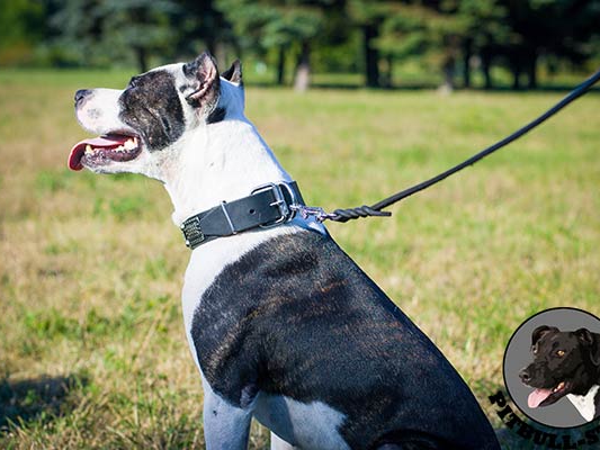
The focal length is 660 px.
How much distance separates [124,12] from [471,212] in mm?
36167

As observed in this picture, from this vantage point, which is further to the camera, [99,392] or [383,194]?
[383,194]

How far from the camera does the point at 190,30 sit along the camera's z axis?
138 feet

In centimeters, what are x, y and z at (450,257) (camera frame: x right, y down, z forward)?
(136, 29, 600)

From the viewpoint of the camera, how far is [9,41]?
65192mm

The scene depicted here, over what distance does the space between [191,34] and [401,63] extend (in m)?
19.8

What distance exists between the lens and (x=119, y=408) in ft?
11.2

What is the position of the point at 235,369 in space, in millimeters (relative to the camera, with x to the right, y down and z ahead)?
(-219, 494, 2274)

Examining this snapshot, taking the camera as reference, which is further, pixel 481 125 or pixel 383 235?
pixel 481 125

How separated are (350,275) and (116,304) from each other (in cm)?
291

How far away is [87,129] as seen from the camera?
2.55 meters

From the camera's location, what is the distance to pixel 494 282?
5.34m

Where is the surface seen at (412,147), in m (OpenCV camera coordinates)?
(2.18, -1.50, 12.87)

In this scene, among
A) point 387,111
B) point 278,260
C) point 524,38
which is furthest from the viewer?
point 524,38

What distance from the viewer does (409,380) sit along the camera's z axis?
218 cm

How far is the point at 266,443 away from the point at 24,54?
6730cm

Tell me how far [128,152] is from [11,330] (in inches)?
91.0

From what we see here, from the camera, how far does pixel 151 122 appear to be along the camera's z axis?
250 centimetres

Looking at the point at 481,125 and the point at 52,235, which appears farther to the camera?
the point at 481,125

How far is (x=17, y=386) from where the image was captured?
3.69 meters

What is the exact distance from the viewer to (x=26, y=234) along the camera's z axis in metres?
6.47

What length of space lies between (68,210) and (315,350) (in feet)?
19.6

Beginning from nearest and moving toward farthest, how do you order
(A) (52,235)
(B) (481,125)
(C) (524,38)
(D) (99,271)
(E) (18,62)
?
(D) (99,271), (A) (52,235), (B) (481,125), (C) (524,38), (E) (18,62)
